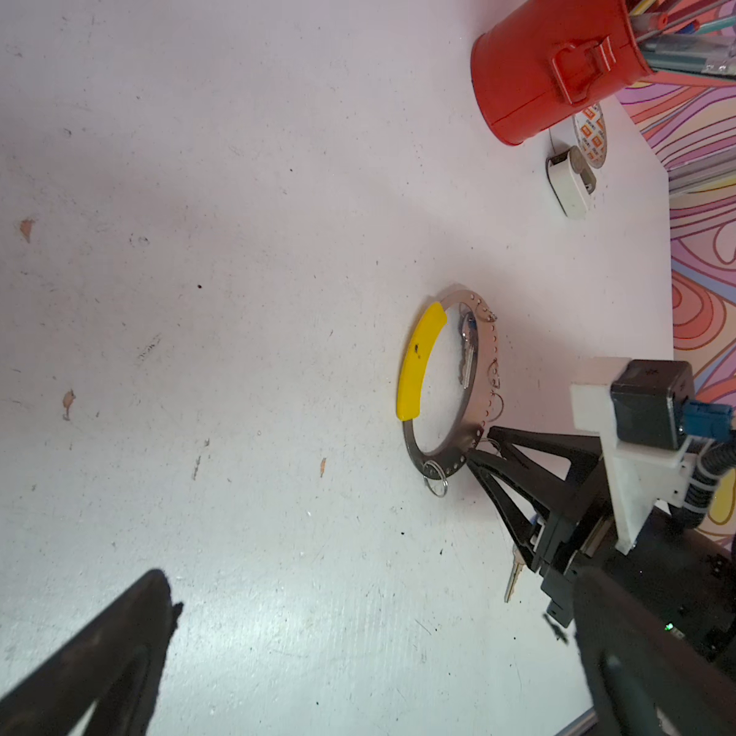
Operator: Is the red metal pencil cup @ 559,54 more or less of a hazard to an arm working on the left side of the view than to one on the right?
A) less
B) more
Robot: A
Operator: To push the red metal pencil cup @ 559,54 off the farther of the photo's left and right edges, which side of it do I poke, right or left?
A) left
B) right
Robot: B
